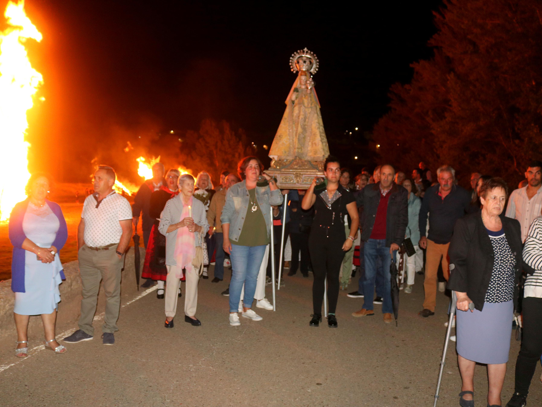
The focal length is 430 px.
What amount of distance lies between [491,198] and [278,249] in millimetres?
6032

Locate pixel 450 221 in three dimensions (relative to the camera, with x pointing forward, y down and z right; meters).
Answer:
(6.83, 0.29, 2.82)

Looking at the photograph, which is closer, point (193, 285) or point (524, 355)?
point (524, 355)

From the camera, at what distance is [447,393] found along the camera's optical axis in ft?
14.0

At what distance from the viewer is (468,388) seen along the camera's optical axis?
400 cm

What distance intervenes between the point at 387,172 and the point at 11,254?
861 centimetres

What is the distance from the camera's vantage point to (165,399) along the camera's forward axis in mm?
3951

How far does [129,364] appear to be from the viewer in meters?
4.73

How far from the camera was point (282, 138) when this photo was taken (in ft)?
24.4

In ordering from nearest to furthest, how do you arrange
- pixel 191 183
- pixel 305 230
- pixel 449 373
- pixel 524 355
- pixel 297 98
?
pixel 524 355
pixel 449 373
pixel 191 183
pixel 297 98
pixel 305 230

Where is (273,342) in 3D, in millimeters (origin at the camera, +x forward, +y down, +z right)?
(5532, 1770, 30)

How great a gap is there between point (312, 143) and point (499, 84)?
18.5 metres

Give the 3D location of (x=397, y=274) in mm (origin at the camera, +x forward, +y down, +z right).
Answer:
(6638, 1084, 1938)

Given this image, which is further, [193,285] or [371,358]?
[193,285]

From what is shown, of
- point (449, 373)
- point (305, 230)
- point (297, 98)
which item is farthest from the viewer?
point (305, 230)

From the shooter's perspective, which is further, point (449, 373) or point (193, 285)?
point (193, 285)

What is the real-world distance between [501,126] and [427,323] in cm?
1942

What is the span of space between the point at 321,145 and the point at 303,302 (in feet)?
8.90

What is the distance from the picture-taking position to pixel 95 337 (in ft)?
18.1

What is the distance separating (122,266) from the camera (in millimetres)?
5597

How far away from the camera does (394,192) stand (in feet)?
22.3

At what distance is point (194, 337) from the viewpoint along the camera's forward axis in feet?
18.4

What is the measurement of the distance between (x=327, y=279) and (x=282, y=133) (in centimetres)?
264
